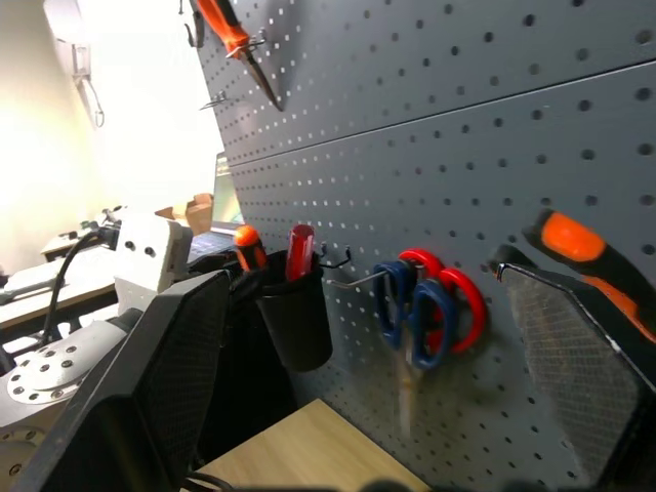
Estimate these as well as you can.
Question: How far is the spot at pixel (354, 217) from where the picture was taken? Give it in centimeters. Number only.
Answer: 40.7

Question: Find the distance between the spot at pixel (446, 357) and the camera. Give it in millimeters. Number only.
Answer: 349

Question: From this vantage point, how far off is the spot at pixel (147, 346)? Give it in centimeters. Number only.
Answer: 6.9

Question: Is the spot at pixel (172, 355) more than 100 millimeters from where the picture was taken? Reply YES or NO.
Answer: NO

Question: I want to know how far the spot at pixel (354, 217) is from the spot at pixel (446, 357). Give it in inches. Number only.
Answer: 6.1

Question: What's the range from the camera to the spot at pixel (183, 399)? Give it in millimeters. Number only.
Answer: 75

